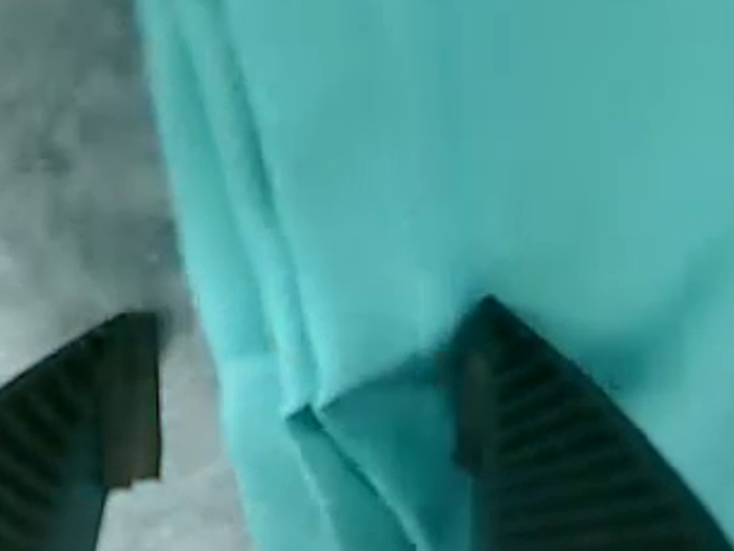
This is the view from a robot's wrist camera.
Quick one: depth of the spot at pixel <624, 200>? In m, please. A rough figure will do. Return JSON.
=> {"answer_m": 0.12}
How far does the spot at pixel <15, 75> lie from the point of view of this shot? In m, please. A rough figure will do. Return JSON.
=> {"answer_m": 0.10}
What's the camera's distance to the spot at pixel <504, 544>? In m, please. A rough figure will do. Return JSON.
=> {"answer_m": 0.09}
i need the depth for the spot at pixel <521, 121>
In m, please. A rough figure will do. Return JSON.
=> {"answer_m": 0.12}
